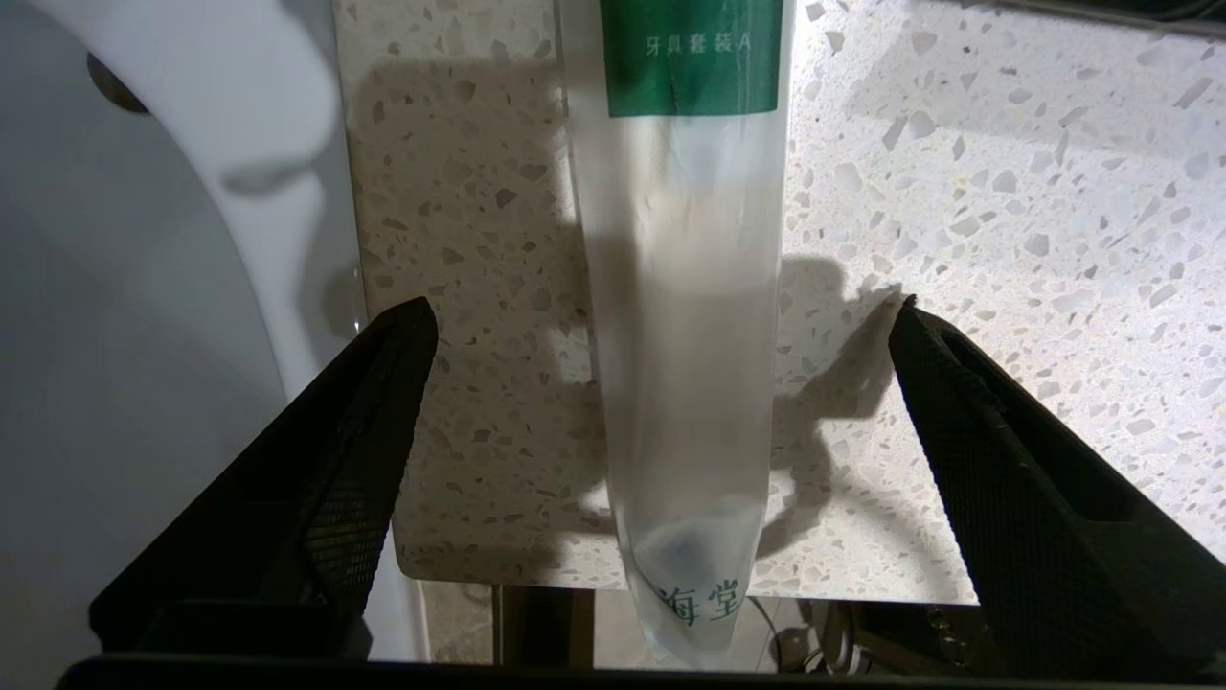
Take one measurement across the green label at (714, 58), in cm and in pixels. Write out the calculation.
Real size ≈ 2.7 cm
Edge pixels: (604, 58), (779, 58)
Apparent size = 779 - 604 = 175 px
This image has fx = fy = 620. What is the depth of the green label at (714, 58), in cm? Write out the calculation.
Depth = focal length * real size / apparent size = 620 * 2.7 / 175 = 9.6 cm
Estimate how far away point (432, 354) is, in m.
0.124
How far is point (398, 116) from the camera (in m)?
0.108
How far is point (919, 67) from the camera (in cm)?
10.5
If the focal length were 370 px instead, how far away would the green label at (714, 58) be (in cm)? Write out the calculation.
Depth = focal length * real size / apparent size = 370 * 2.7 / 175 = 5.7 cm
